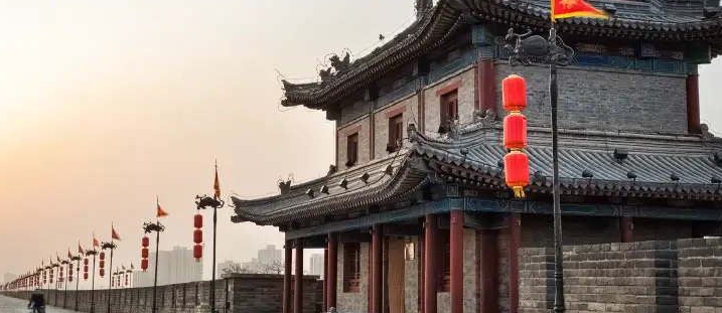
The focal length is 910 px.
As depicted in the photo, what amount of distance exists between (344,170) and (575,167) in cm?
989

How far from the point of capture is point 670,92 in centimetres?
2324

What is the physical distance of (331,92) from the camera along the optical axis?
2886cm

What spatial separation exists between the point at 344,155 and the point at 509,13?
10354 millimetres

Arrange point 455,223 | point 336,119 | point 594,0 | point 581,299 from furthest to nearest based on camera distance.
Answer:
point 336,119, point 594,0, point 455,223, point 581,299

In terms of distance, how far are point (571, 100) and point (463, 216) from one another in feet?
16.0

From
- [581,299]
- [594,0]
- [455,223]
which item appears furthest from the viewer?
[594,0]

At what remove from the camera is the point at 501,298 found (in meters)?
20.3

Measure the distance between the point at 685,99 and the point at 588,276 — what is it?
11.0 metres

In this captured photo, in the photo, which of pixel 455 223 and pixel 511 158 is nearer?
pixel 511 158

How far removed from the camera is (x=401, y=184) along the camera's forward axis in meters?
19.6

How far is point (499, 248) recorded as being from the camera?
67.9ft

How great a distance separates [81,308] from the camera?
238ft

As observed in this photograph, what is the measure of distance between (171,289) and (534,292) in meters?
27.3

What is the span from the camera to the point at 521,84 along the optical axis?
584 inches

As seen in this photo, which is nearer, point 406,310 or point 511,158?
point 511,158

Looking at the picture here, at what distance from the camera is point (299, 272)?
95.6 feet

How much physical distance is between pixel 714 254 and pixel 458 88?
11962 mm

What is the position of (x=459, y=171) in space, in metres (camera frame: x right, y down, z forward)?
(1.98, 0.30, 18.37)

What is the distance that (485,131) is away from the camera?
20813 millimetres

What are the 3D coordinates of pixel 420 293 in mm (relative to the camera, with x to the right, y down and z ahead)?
(1538, 3547, 23659)

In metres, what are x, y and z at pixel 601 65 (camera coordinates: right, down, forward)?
(5.89, -2.22, 22.59)

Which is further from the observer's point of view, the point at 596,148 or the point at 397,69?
the point at 397,69
